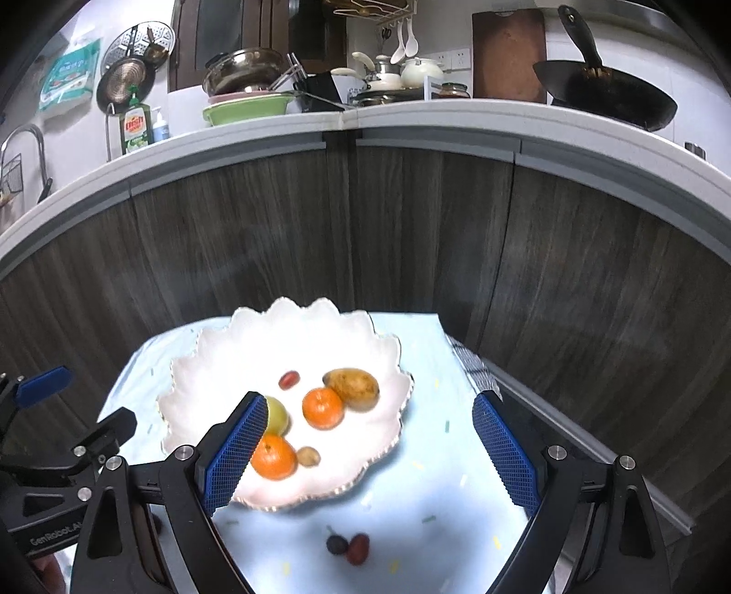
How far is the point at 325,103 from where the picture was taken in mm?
812

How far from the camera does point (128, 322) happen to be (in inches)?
16.38

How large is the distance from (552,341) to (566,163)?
0.756 ft

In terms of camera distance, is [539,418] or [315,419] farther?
[539,418]

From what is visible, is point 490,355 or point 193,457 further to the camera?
point 490,355

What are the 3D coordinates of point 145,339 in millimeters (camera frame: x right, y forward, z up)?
(-475, 456, -54)

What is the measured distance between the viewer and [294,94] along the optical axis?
2.014ft

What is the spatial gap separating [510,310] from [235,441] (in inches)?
15.11

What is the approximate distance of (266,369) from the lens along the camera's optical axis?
0.369 metres

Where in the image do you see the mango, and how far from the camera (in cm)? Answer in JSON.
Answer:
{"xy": [352, 389], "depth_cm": 28.7}

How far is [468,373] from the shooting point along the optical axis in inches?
14.30

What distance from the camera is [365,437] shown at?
0.905 feet

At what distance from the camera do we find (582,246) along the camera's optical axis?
24.6 cm

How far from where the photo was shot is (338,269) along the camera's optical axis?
0.691 metres

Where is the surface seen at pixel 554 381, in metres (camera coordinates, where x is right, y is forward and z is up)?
(0.268, 0.337, -0.098)

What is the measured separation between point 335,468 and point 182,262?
457 mm

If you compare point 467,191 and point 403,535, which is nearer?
point 403,535

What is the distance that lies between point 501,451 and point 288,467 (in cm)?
22.3
